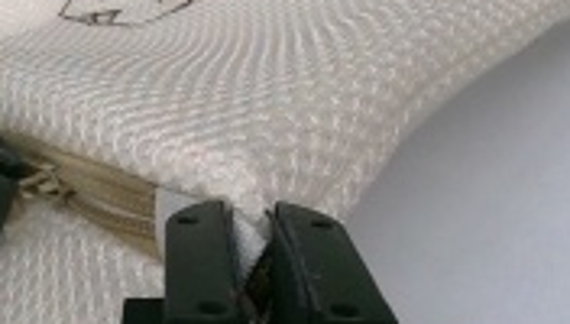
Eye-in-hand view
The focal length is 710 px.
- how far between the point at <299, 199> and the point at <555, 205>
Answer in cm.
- Around 10.9 centimetres
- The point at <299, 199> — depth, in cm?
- Around 11.5 centimetres
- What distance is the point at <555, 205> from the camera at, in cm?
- Around 19.9 centimetres
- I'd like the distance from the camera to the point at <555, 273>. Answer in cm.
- Around 18.3 centimetres
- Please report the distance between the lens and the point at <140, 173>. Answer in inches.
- Around 4.4 inches
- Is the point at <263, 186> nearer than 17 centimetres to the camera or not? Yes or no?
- Yes
